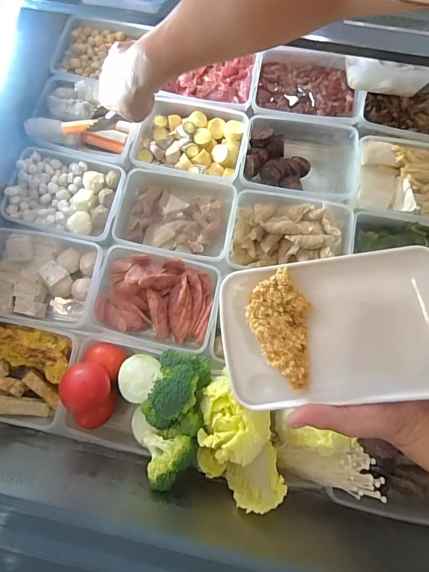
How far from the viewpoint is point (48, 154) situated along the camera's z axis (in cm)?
56.9

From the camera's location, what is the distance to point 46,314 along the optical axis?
1.879ft

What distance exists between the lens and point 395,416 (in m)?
0.348

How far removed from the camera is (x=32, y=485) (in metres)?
0.394

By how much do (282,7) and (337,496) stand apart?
53.6 centimetres

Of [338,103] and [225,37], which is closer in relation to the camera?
[225,37]

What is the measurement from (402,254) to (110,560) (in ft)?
1.228

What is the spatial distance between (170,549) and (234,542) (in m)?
0.064

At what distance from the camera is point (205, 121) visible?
1.947ft

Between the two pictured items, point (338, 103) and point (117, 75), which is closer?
point (117, 75)

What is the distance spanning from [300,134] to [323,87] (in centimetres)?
9.2

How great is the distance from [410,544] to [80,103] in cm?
75.5

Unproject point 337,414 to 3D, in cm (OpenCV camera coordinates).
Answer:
(10.2, 10.6, 33.9)

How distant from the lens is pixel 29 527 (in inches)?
13.34

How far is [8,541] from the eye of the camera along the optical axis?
32.8 centimetres

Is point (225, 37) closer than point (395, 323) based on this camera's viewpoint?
Yes

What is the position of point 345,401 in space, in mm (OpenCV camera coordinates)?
(114, 99, 351)

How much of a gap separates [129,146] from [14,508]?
0.489 metres

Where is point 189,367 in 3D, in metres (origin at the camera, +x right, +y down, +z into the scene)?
(-0.033, 0.096, 0.464)

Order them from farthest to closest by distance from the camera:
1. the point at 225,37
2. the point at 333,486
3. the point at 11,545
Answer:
the point at 333,486, the point at 11,545, the point at 225,37

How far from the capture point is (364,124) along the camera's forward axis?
59.6cm

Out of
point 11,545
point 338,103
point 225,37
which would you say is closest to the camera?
point 225,37

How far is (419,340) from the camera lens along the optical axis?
360 millimetres
